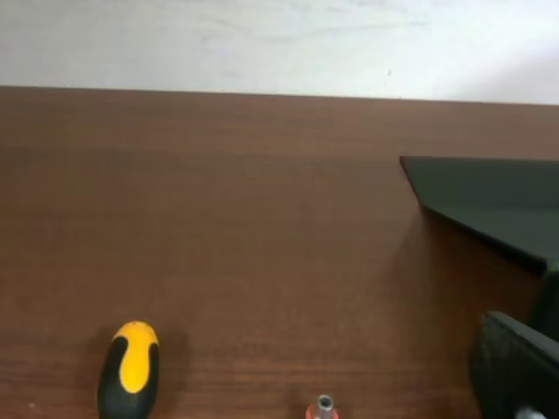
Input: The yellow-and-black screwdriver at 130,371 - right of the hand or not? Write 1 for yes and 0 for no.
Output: 0
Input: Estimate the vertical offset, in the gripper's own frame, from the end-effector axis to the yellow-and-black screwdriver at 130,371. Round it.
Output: The gripper should go 5 in down.
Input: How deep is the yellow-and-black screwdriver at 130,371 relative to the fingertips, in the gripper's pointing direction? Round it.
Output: The yellow-and-black screwdriver at 130,371: 4 in.
